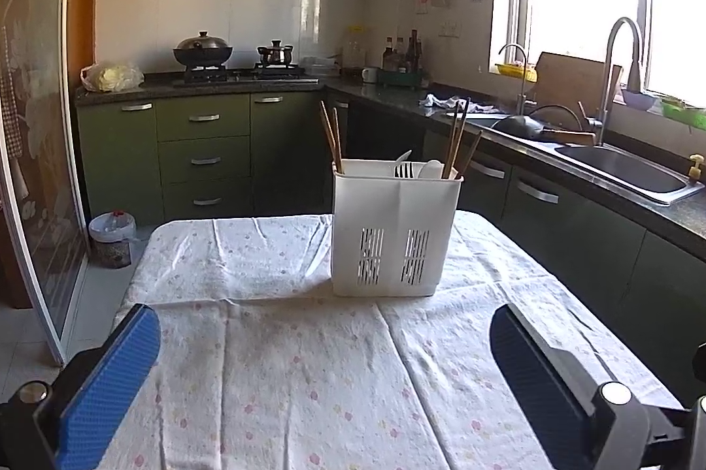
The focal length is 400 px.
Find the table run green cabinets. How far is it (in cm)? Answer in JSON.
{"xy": [203, 156], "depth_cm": 197.0}
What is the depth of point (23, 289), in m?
1.312
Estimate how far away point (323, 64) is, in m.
2.479
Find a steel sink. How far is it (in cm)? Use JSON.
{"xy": [629, 167], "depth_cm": 97.7}
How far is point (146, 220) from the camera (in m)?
1.981
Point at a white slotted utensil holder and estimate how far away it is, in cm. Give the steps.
Pixel: (395, 225)
Edges: (332, 227), (449, 231)
Size in the image = sqrt((449 - 332)^2 + (231 - 227)^2) = 117 px
Actual size: about 13.7 cm
Distance = focal length * actual size / size in the image = 400 * 13.7 / 117 = 46.8 cm
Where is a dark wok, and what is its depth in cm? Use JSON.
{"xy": [203, 53], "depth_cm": 193.4}
